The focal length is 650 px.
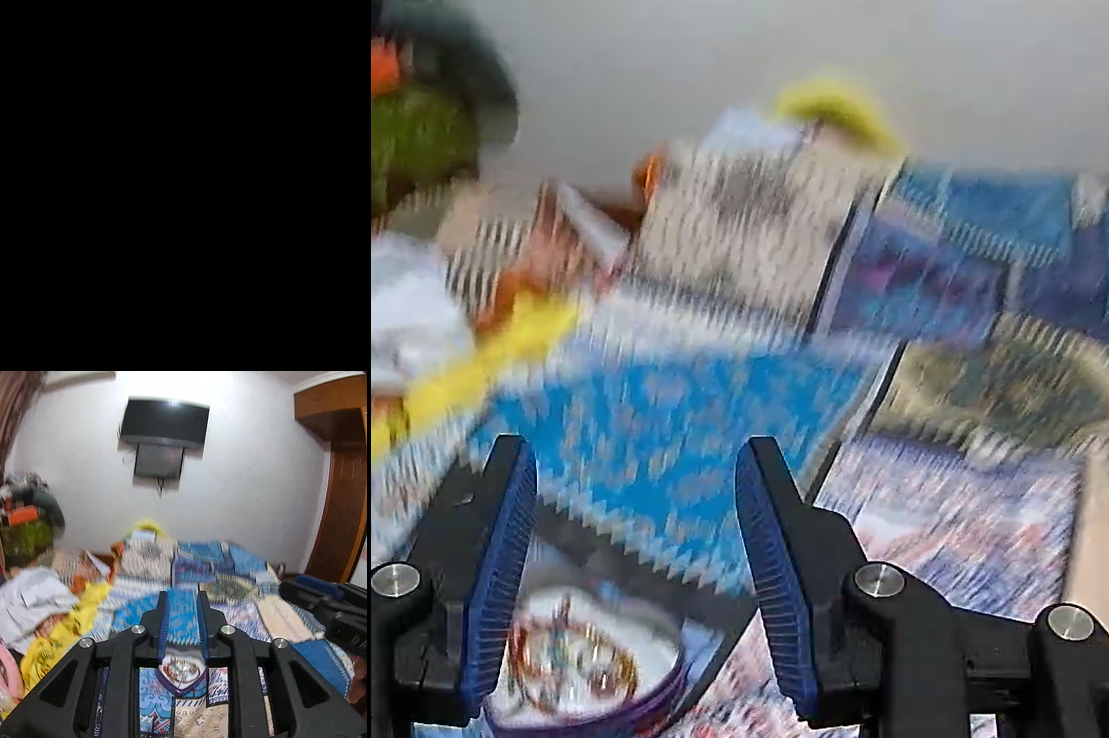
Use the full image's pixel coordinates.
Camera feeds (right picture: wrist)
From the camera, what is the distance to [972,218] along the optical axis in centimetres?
79.9

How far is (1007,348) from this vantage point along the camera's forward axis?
549 millimetres

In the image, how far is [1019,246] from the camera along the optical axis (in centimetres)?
77.1

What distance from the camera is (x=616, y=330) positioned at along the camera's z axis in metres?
0.67

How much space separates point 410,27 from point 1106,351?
161.5cm

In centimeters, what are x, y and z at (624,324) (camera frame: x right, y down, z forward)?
(-12.1, -4.6, 67.6)

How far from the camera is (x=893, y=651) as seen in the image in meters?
0.07

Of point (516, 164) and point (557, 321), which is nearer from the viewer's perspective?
point (557, 321)

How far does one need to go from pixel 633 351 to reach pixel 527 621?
374mm

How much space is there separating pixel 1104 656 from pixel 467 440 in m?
0.43

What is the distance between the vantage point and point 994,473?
40.7 centimetres

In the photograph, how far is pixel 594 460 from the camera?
41.2 cm

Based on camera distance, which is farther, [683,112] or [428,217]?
[683,112]

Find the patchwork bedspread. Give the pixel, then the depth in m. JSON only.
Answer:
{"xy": [967, 444], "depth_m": 0.436}

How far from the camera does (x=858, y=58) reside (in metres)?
1.39

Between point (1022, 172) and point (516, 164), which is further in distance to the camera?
point (516, 164)

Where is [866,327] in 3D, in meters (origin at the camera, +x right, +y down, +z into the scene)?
(0.133, -0.042, 0.679)

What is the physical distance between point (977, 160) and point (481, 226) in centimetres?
113.9
